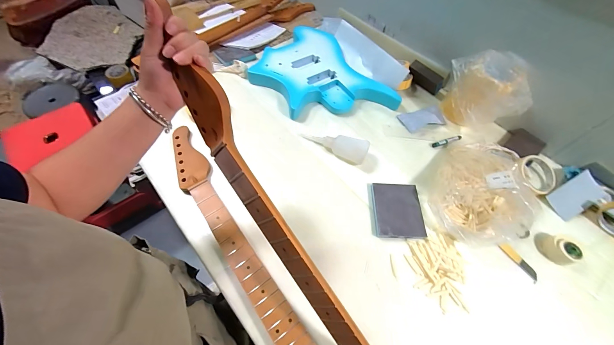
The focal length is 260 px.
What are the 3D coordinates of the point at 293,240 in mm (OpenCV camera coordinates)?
(-17, 84, 319)

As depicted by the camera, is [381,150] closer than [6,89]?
Yes

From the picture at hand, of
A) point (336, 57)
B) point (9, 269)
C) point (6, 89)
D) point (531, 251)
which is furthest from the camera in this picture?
point (6, 89)

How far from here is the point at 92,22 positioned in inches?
55.28

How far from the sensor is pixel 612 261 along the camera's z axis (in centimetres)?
52.1

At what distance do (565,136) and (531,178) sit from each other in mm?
136

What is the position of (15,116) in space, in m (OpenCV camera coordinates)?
(-1.815, -0.351, 1.614)

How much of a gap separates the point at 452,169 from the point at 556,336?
1.105 feet

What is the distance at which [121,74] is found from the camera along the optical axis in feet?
3.83

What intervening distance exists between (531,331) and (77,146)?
767 mm

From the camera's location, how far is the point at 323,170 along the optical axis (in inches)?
23.80

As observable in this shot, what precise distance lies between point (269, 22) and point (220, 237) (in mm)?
807

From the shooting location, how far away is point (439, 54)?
1.19 meters

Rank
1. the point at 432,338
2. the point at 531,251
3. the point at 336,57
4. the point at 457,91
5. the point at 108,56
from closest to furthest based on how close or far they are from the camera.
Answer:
1. the point at 432,338
2. the point at 531,251
3. the point at 457,91
4. the point at 336,57
5. the point at 108,56

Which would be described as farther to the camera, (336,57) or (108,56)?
(108,56)

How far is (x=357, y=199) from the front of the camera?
1.840 feet

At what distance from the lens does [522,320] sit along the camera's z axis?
1.518 feet

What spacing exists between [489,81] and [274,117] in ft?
1.70

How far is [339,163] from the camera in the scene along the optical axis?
0.61 metres

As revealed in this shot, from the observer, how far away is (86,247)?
0.21 m

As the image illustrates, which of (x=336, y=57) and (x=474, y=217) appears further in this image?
(x=336, y=57)

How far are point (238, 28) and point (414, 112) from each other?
0.68m

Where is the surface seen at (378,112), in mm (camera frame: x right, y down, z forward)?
(193, -161, 702)
